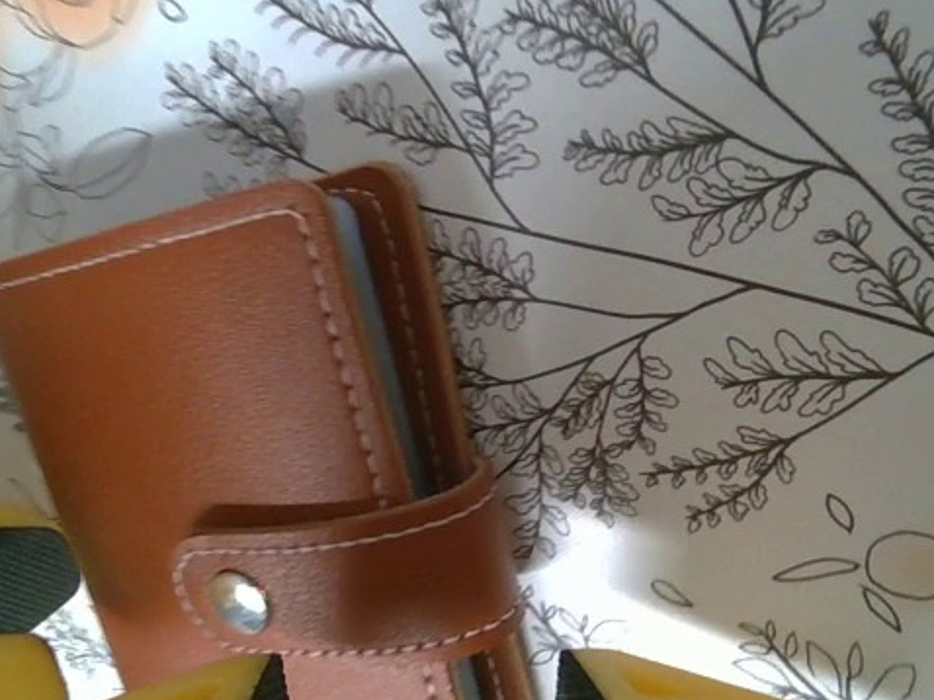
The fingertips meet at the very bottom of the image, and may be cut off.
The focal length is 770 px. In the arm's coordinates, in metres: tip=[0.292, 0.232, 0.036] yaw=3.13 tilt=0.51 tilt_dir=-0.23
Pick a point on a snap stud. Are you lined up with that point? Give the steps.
Snap stud: pixel (241, 603)
Spot straight below the gripper: (438, 665)
Gap right in the picture ≈ -0.027 m
Gap up in the picture ≈ 0.005 m
Picture right, in the arm's axes = (cos(yaw), sin(yaw)) = (cos(3.13), sin(3.13)) = (-1.000, 0.012)
Picture up, in the arm's axes = (-sin(yaw), cos(yaw)) = (-0.012, -1.000)
Move = gap right × picture right + gap up × picture up = -0.027 × (-1.000, 0.012) + 0.005 × (-0.012, -1.000) = (0.027, -0.005) m
Goal = tip + move = (0.292, 0.232) + (0.027, -0.005) = (0.319, 0.227) m
Distance to move = √(0.027² + (-0.005)²) = 0.027 m
Lined up (within 0.02 m)? 0.027 ≥ 0.02, so no
